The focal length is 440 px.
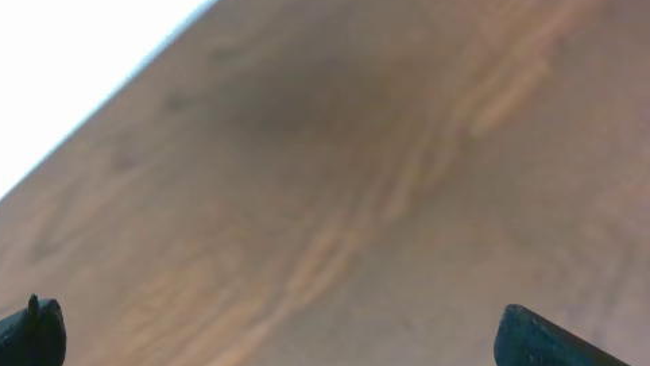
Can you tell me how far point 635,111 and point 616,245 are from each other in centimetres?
11.9

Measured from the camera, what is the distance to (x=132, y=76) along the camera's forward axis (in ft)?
1.706

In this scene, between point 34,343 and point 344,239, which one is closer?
point 34,343

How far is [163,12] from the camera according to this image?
493 millimetres

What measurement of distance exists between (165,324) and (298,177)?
0.195 m

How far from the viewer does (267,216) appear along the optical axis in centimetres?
43.1

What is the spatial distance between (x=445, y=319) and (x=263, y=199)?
19.8cm

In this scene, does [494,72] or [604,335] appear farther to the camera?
[494,72]

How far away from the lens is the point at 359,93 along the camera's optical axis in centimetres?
45.4

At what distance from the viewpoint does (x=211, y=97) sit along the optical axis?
0.488 metres

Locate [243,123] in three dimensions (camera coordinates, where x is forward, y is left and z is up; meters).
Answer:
(0.469, 0.089, 0.065)

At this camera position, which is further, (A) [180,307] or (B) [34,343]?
(A) [180,307]

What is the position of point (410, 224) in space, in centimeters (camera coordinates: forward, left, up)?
(40.4, -7.6, -3.7)

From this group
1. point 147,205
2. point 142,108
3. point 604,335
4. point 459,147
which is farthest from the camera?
point 142,108

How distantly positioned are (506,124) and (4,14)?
471mm

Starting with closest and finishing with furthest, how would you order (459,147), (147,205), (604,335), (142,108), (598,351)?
(598,351), (604,335), (459,147), (147,205), (142,108)

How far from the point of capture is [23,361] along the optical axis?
7.6 centimetres

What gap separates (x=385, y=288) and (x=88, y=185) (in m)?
0.351

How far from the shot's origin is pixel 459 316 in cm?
37.4

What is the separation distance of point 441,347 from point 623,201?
0.189m

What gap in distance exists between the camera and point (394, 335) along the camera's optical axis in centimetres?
37.8

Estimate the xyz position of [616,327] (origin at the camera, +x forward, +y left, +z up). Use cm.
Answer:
(35.3, -21.8, -10.8)

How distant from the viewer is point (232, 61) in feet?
1.635
